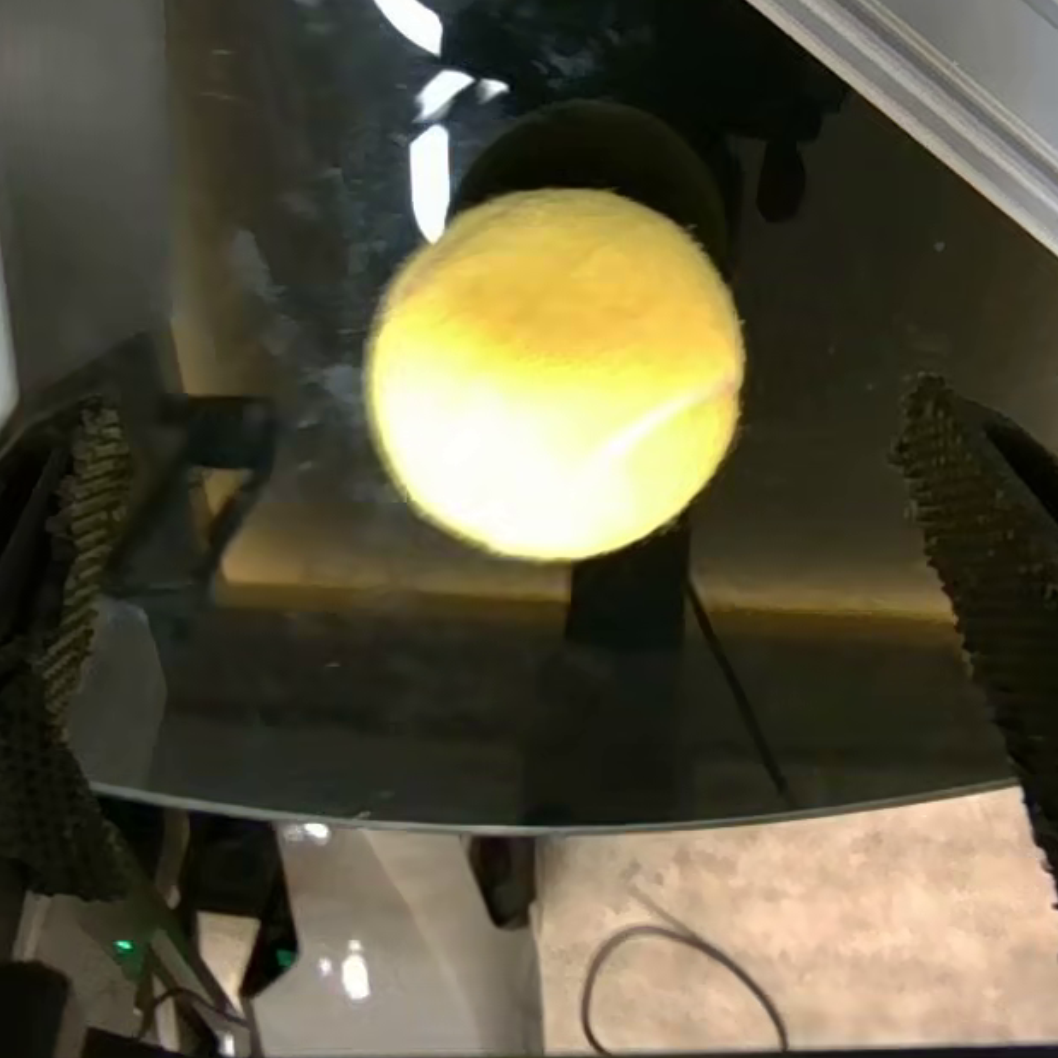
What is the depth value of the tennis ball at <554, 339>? 6.7 in
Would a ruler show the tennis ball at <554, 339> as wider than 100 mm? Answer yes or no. No
